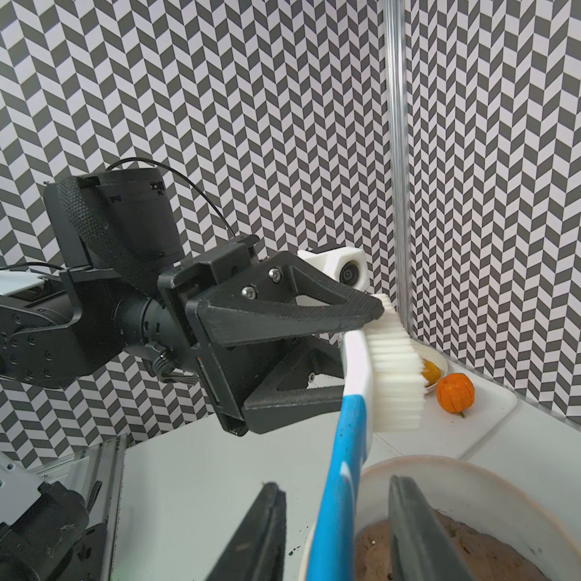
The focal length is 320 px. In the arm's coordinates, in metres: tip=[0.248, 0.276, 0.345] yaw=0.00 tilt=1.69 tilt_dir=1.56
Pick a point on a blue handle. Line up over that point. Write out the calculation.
Blue handle: at (344, 483)
Spot straight below the gripper: (333, 489)
Error right in the picture ≈ 0.003 m
Error up in the picture ≈ -0.008 m
Picture right, in the arm's axes = (cos(yaw), sin(yaw)) = (cos(0.00), sin(0.00)) = (1.000, 0.000)
Picture up, in the arm's axes = (-sin(yaw), cos(yaw)) = (0.000, 1.000)
Move = error right × picture right + error up × picture up = 0.003 × (1.000, 0.000) + (-0.008) × (0.000, 1.000) = (0.003, -0.008) m
Goal = tip + move = (0.248, 0.276) + (0.003, -0.008) = (0.251, 0.268) m
Length of the move = √(0.003² + (-0.008)²) = 0.009 m
Lined up already (within 0.02 m)? 0.009 < 0.02, so yes
